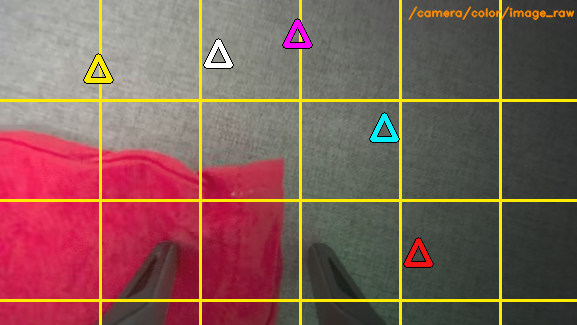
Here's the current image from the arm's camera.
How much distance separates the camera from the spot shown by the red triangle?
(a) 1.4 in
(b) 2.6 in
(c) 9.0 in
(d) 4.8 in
d
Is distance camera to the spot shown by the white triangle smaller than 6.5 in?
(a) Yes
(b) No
a
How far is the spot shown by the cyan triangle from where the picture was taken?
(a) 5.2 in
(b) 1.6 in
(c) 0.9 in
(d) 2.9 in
a
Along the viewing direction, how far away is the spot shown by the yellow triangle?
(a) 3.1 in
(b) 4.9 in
b
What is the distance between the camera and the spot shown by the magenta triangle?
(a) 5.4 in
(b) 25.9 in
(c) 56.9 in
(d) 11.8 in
a
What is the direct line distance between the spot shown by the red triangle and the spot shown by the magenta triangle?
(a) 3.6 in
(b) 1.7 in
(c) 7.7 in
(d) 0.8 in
a
